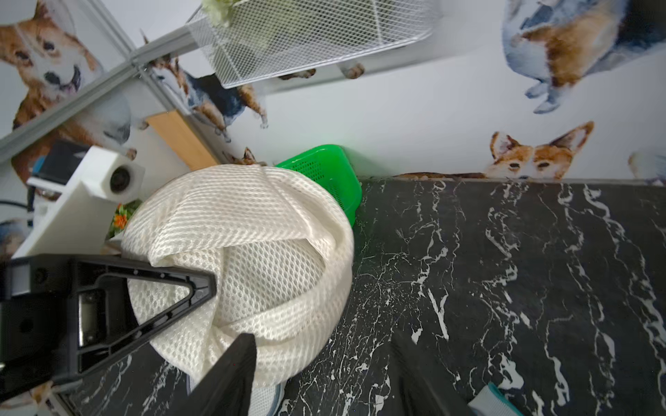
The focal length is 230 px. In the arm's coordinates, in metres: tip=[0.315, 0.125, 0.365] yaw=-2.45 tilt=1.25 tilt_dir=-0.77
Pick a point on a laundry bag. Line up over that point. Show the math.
Laundry bag: pixel (253, 223)
Spot straight below the gripper: below the picture
Gap right in the picture: about -0.059 m
Gap up in the picture: about 0.084 m
Picture right, in the arm's axes = (cos(yaw), sin(yaw)) = (cos(-2.45), sin(-2.45)) = (-0.770, -0.638)
Picture up, in the arm's axes = (-sin(yaw), cos(yaw)) = (0.638, -0.770)
Move = gap right * picture right + gap up * picture up = -0.059 * (-0.770, -0.638) + 0.084 * (0.638, -0.770) = (0.099, -0.027) m
Target = tip + move = (0.315, 0.125) + (0.099, -0.027) = (0.414, 0.098) m
Length of the move = sqrt(0.099^2 + (-0.027)^2) = 0.103 m
Already lined up (within 0.02 m)? 0.103 >= 0.02, so no
